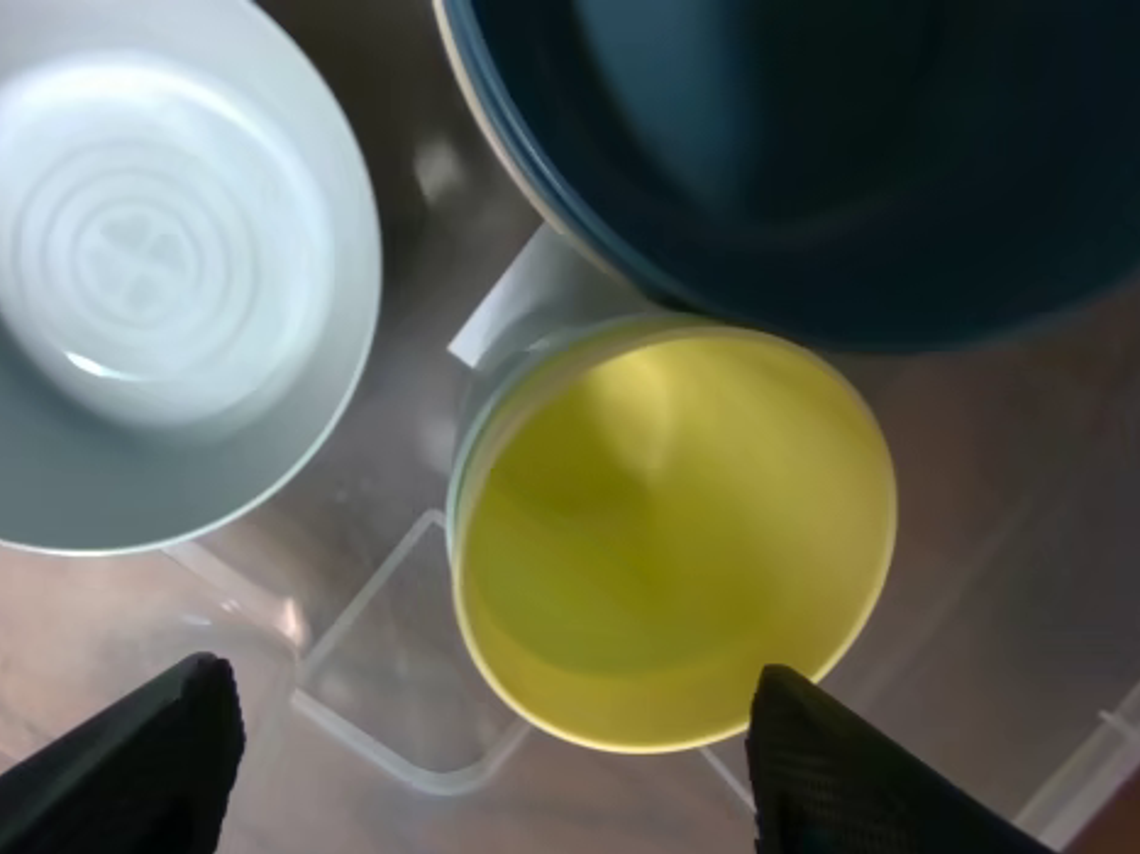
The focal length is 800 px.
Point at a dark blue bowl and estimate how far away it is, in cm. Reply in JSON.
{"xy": [872, 174], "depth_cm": 21.4}
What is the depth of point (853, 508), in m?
0.156
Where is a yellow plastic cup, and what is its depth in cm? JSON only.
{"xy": [601, 440], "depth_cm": 22.9}
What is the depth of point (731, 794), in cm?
27.6
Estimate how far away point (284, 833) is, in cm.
26.0
